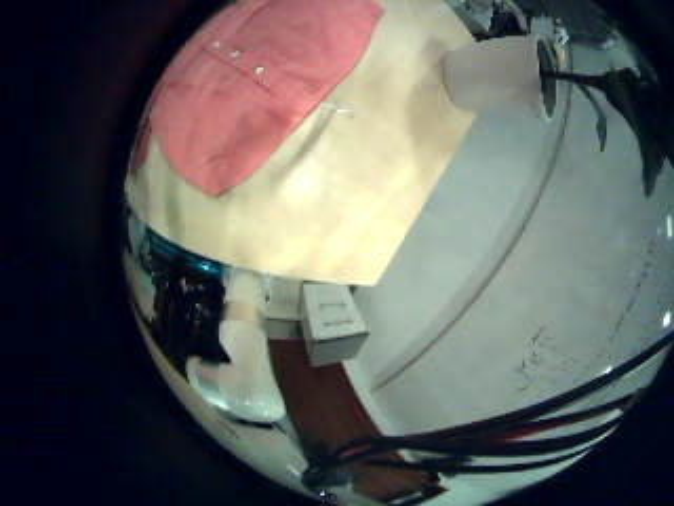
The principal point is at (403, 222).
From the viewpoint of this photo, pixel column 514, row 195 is 25.0 inches away.
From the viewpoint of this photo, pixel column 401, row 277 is 38.4 inches away.
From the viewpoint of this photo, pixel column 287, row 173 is 8.5 inches away.
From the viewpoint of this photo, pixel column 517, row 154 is 25.6 inches away.
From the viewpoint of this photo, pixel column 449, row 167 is 35.9 inches away.
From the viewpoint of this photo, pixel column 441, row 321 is 28.9 inches away.
